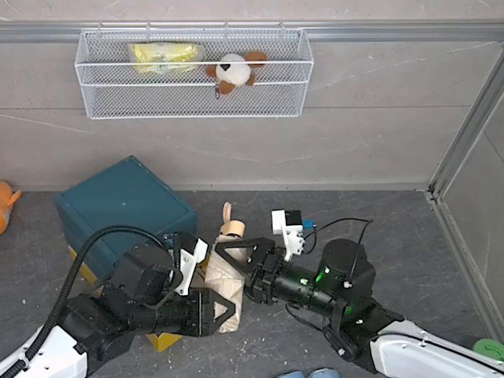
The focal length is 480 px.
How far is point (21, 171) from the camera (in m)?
1.234
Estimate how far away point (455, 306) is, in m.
1.015
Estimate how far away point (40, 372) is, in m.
0.495
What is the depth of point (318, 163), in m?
1.209
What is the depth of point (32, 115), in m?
1.099
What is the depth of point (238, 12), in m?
0.923
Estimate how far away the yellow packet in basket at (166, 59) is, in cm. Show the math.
Edge pixels: (130, 59), (201, 59)
Physical size ≈ 12.7 cm
Size in pixels = 201 - 130 = 71 px
Distance from the camera = focal length × physical size / size in pixels = 480 × 12.7 / 71 = 85.9 cm
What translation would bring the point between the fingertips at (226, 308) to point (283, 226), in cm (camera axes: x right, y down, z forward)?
9.0, -12.8, 0.2
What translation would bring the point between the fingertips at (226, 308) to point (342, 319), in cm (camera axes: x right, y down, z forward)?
15.0, -0.1, -9.6
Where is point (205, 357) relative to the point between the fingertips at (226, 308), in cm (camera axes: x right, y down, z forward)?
-2.3, 12.7, 19.2
